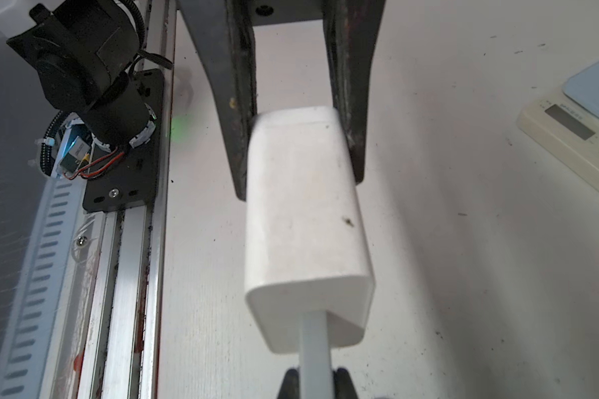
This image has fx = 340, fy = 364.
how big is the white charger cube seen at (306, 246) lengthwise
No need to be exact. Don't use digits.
two inches

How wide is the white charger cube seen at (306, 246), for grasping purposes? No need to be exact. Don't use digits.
one inch

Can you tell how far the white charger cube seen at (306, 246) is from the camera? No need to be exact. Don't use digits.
three inches

